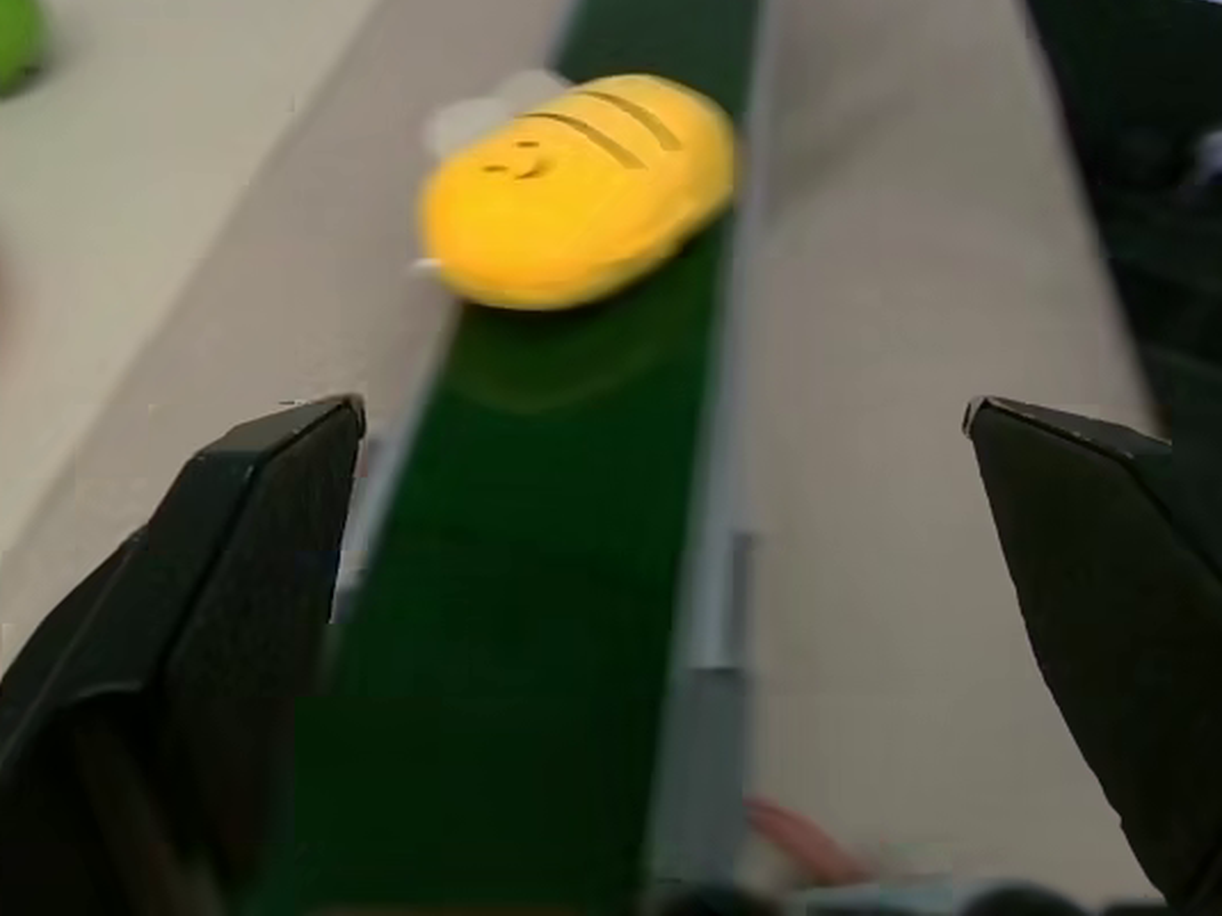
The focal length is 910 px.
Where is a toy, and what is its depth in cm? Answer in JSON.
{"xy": [544, 218], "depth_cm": 23.3}
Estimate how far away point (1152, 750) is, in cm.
7.1
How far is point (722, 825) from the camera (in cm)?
17.0
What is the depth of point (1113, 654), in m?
0.076
